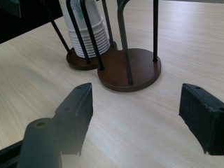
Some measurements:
**Question:** Taking depth into account, what's the distance between pixel column 104, row 104 and pixel column 141, row 38? Roughly is fine.
**Answer:** 0.19 meters.

**Question:** Is the gap between the camera and pixel column 111, row 49 smaller than 0.4 meters?
**Answer:** Yes.

**Question:** Along the viewing direction, how far away is pixel column 45, row 11? Roughly is fine.
**Answer:** 0.27 meters.

**Question:** what is distance between pixel column 111, row 49 and pixel column 45, row 11
Roughly is fine.
**Answer:** 0.13 meters.

**Question:** Ranking pixel column 141, row 38 and pixel column 104, row 104 by distance from the camera, which comes out farther?
**Answer:** Pixel column 141, row 38.

**Question:** how much deeper in the frame is pixel column 190, row 18 than pixel column 78, row 49
Roughly is fine.
**Answer:** 0.07 meters.

